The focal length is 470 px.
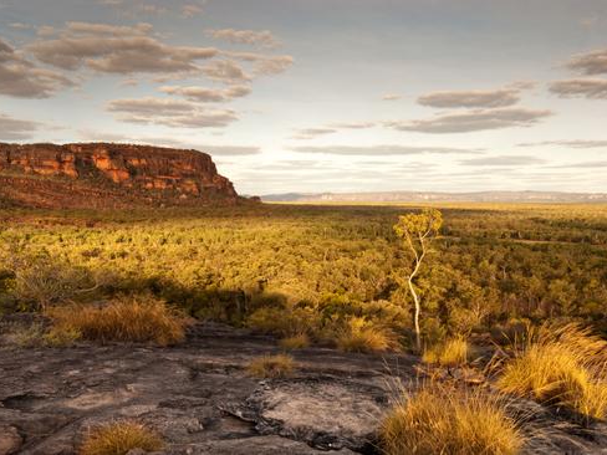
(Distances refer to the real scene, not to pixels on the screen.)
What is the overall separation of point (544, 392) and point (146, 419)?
12.9 feet

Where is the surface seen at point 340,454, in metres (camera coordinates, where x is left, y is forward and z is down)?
(-0.27, 3.44, 1.67)

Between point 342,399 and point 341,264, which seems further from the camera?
point 341,264

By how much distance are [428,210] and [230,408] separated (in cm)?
889

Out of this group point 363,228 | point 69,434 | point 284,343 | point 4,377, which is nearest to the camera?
point 69,434

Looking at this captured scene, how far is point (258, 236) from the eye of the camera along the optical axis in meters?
40.1

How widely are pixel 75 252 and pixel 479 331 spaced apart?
25.0 meters

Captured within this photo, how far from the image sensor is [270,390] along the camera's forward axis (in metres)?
4.95

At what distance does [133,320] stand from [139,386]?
145 inches

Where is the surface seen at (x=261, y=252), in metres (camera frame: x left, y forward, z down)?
(2.67, 30.49, 1.66)

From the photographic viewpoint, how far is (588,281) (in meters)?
22.2

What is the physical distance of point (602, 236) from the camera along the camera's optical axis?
1855 inches

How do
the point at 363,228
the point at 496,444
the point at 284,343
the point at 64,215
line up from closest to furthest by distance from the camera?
the point at 496,444 → the point at 284,343 → the point at 363,228 → the point at 64,215

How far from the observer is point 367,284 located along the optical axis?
73.8 ft

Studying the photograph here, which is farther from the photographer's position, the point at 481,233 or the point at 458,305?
the point at 481,233

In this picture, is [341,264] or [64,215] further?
[64,215]

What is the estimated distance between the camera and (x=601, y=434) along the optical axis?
12.7 feet

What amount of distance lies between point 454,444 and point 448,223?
68720 millimetres

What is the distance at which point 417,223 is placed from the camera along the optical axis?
39.8 ft

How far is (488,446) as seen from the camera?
3.21 m

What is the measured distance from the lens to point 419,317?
1768cm

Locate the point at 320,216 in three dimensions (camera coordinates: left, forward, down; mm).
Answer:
(-2864, 78511, -1747)

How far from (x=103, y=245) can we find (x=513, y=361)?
1343 inches
